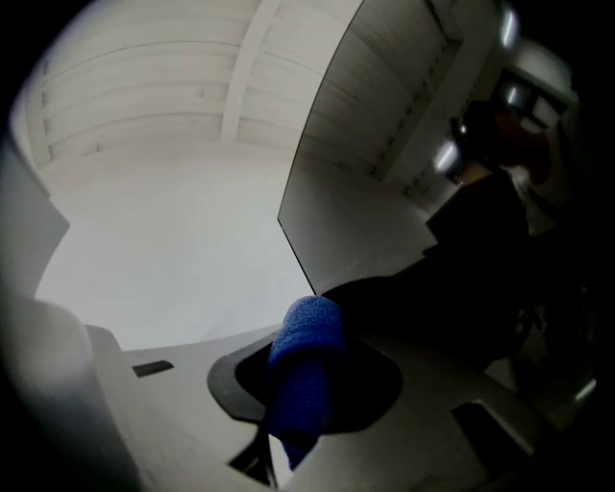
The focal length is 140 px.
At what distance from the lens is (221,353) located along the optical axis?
0.425ft

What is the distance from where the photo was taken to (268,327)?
168 mm

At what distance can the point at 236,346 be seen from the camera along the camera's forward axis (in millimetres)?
140

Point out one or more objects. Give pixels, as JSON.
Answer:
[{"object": "blue cloth", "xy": [306, 365]}]
